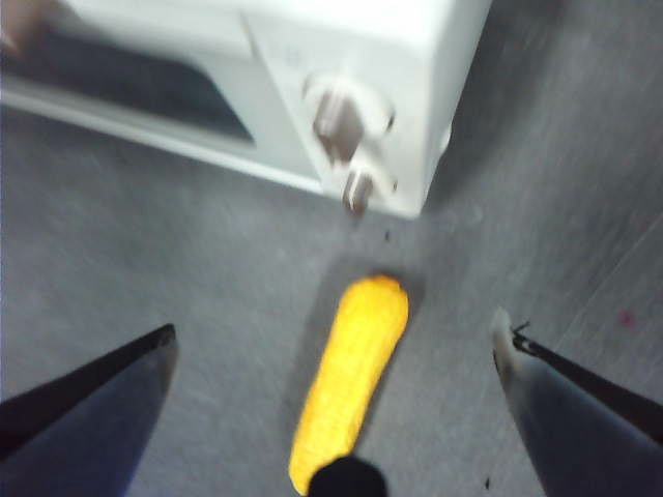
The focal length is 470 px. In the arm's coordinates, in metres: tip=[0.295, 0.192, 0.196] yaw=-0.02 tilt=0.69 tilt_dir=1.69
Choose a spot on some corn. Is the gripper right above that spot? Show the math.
Corn: at (371, 315)
Where the gripper would land: (365, 367)
Offset right in the image ~ 0.003 m
Offset up in the image ~ 0.031 m
Image right, in the arm's axes = (cos(yaw), sin(yaw)) = (cos(-0.02), sin(-0.02)) = (1.000, -0.020)
Image up, in the arm's axes = (-sin(yaw), cos(yaw)) = (0.020, 1.000)
Move = offset right * image right + offset up * image up = 0.003 * (1.000, -0.020) + 0.031 * (0.020, 1.000) = (0.004, 0.031) m
Goal = tip + move = (0.295, 0.192) + (0.004, 0.031) = (0.299, 0.223) m
Distance to move = sqrt(0.004**2 + 0.031**2) = 0.031 m
Lined up (within 0.02 m)? 0.031 >= 0.02, so no
